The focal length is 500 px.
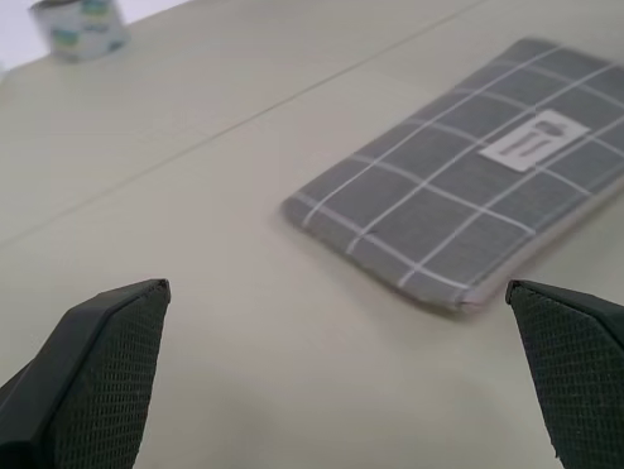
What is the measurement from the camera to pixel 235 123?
364 millimetres

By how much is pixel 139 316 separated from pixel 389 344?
0.122 meters

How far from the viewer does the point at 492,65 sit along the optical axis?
1.088 ft

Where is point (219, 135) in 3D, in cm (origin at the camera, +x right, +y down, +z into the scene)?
(-6.6, -6.9, 35.2)

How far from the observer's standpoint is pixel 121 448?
0.238 feet

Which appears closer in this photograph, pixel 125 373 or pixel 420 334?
pixel 125 373

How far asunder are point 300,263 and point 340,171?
67mm

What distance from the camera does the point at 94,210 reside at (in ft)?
0.998

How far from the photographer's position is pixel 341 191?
0.256 meters

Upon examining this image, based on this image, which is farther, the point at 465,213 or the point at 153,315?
the point at 465,213

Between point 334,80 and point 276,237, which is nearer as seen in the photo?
point 276,237

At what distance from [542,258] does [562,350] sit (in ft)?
0.443

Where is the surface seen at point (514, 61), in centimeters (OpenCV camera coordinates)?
(13.0, -11.2, 32.9)

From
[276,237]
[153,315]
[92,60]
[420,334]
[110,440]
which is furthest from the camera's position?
[92,60]

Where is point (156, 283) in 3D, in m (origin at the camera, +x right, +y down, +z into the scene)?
(-0.031, 0.010, 0.097)

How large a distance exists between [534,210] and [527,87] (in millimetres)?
116

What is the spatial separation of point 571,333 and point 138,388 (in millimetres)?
72

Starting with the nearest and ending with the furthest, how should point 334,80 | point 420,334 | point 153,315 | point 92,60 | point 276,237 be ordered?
point 153,315 → point 420,334 → point 276,237 → point 334,80 → point 92,60

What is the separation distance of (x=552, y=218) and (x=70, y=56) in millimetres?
522

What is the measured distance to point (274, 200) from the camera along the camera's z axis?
0.274 metres

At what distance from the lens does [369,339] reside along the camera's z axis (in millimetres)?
190

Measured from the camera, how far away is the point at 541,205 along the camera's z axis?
0.218m

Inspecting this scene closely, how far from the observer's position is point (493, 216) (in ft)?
0.713
